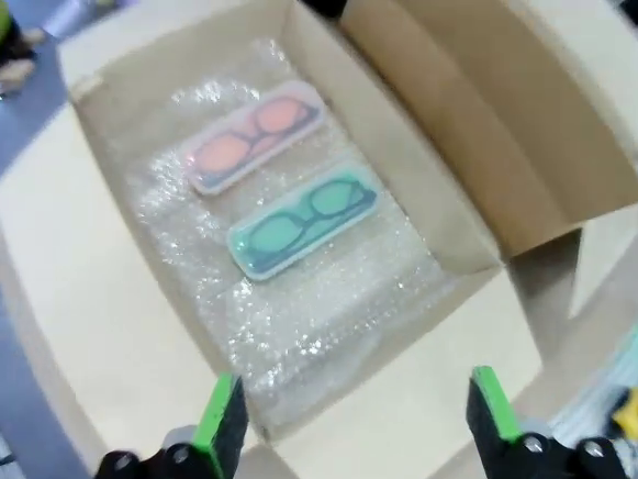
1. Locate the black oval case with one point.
Not found
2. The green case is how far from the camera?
39.0 centimeters
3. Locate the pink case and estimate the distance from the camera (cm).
(255, 134), 41.4 centimeters
